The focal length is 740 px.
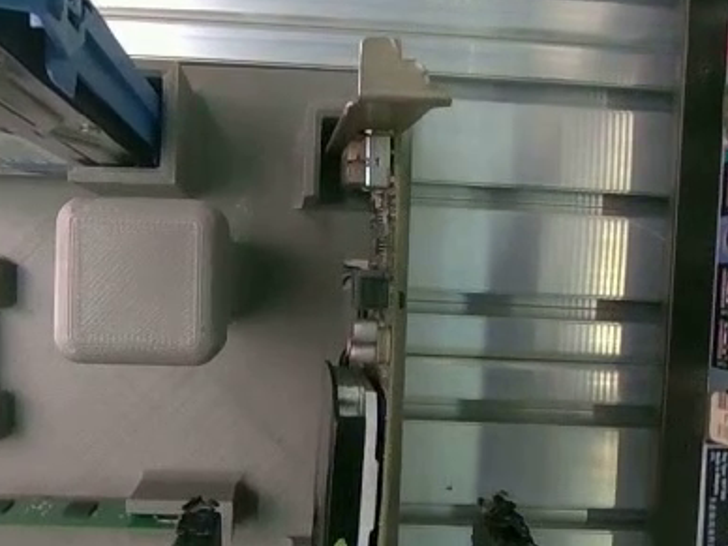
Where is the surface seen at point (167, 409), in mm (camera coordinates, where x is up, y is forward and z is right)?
(-50, 261, -71)

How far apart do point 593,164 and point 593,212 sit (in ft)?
0.059

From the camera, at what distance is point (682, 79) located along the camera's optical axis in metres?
0.270

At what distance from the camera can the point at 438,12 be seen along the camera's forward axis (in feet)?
0.906

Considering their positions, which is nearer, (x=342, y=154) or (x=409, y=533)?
(x=342, y=154)

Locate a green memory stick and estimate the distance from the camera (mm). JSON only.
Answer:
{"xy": [0, 505], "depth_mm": 243}

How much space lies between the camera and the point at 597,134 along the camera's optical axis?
0.922 feet

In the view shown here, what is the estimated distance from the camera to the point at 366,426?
187 mm

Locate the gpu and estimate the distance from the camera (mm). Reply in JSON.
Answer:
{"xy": [366, 408], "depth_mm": 188}

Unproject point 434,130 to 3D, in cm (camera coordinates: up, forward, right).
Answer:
(5.2, 27.6, 2.5)

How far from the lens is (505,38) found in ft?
0.913

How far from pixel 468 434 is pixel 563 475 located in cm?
4.0

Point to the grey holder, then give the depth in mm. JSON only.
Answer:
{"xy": [137, 182], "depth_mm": 223}

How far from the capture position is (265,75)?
10.49 inches

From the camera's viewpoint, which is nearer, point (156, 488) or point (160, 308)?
point (160, 308)

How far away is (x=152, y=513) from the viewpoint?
238 millimetres

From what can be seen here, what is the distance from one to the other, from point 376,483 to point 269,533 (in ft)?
0.312

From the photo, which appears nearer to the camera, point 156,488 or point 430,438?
point 156,488

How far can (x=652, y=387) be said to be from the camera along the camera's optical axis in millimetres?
282

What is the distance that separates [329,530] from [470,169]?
0.145 metres
